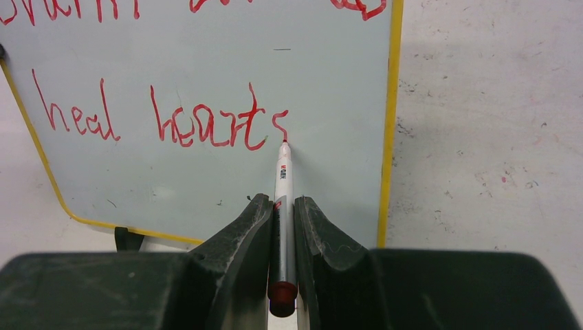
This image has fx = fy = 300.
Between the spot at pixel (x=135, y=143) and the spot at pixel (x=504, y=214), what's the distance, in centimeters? 33.2 centimeters
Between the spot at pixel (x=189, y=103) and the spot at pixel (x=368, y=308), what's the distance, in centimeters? 21.9 centimeters
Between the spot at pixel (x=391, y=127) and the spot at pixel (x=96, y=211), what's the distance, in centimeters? 31.4 centimeters
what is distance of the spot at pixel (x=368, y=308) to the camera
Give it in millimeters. 34 millimeters
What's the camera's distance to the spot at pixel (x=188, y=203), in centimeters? 27.2 centimeters
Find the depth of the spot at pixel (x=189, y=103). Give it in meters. 0.226 meters
